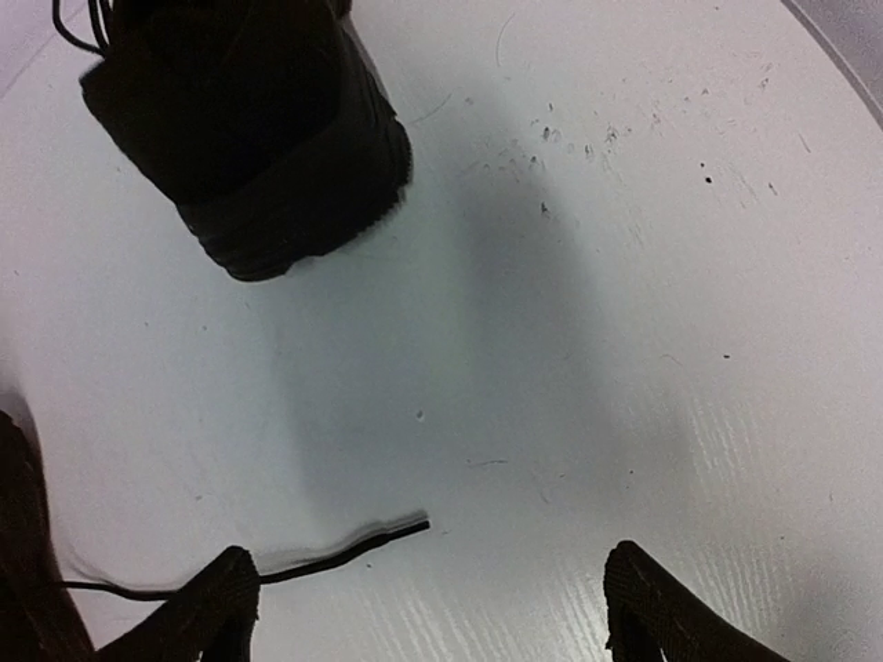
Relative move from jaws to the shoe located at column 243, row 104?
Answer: left 2.1 inches, up 3.7 inches, forward 2.7 inches
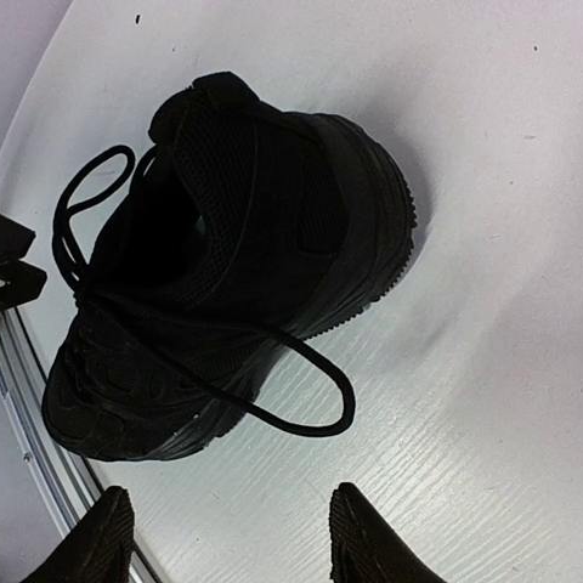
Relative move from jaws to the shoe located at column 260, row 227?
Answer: right 0.3 inches, up 1.9 inches, forward 2.5 inches
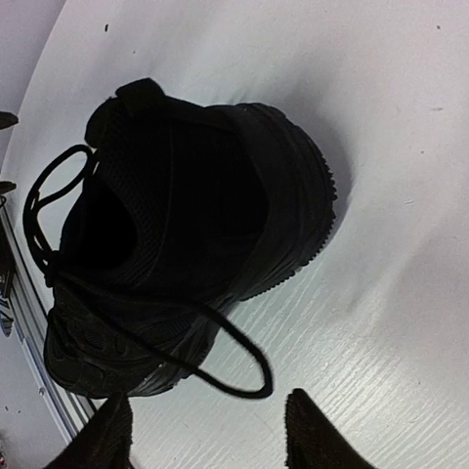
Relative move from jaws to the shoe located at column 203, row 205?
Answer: left 0.2 inches, up 1.7 inches, forward 1.9 inches
